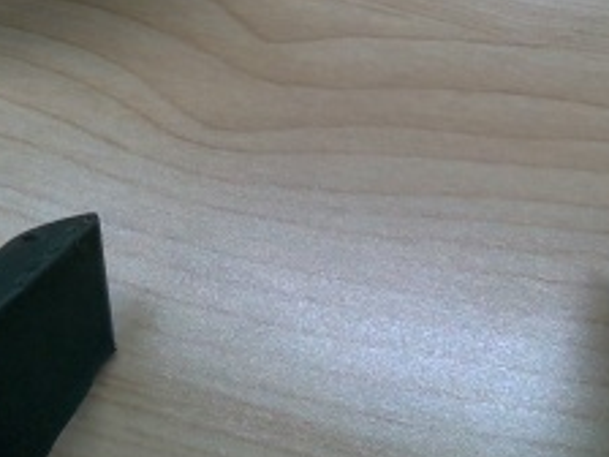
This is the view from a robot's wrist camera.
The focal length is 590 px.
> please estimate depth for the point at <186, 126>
roughly 0.119 meters
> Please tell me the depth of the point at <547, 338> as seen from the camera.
roughly 0.099 meters
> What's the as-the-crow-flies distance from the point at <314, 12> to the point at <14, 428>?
roughly 0.102 meters
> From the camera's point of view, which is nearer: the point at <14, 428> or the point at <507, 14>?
the point at <14, 428>
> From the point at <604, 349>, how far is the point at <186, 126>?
roughly 0.087 meters
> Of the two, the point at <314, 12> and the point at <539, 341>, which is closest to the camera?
the point at <539, 341>
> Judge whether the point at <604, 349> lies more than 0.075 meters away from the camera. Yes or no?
yes
